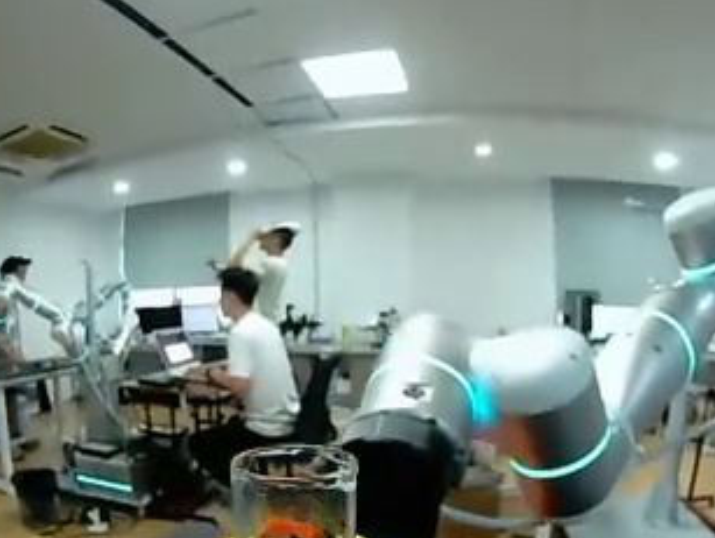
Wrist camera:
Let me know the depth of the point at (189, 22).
Maybe 231.5cm.
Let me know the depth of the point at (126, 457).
Maybe 224.2cm.
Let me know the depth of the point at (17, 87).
Maybe 252.2cm.
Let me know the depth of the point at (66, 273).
Maybe 504.3cm.
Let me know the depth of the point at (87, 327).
Maybe 271.8cm.
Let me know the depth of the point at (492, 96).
Maybe 343.0cm.
